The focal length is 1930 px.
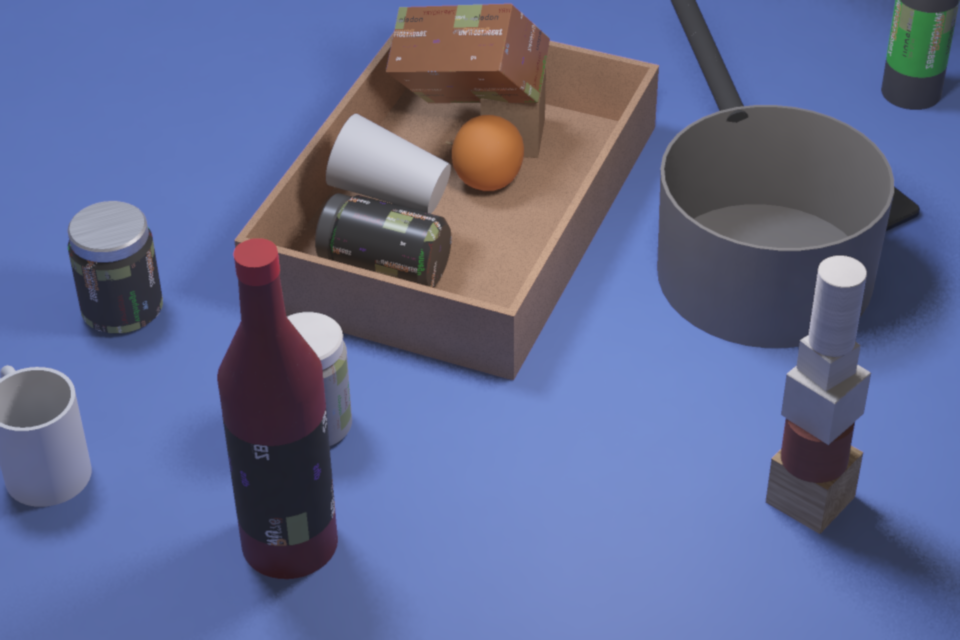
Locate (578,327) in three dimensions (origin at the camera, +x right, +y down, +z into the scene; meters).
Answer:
(0.086, 0.007, 1.689)

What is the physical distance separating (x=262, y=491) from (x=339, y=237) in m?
0.34

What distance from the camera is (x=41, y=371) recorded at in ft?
5.03

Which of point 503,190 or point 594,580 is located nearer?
point 594,580

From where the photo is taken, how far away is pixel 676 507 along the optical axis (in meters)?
1.53

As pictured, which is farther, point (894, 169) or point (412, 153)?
point (894, 169)

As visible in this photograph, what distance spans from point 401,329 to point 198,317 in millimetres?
188

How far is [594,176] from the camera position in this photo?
1.72 m

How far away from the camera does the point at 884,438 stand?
1.59 m

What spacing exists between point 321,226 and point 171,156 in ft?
0.80

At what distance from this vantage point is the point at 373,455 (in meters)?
1.58

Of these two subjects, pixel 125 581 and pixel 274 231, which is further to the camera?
pixel 274 231

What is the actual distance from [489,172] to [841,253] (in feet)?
1.15

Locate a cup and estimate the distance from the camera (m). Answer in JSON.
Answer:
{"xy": [386, 167], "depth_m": 1.695}

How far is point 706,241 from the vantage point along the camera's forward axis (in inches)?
63.54

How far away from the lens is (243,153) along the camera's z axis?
187.4cm

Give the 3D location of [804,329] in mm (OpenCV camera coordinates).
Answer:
(279, 8, 1655)

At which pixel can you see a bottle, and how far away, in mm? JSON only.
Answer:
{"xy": [276, 428], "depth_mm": 1371}

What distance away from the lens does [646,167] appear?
6.077 feet
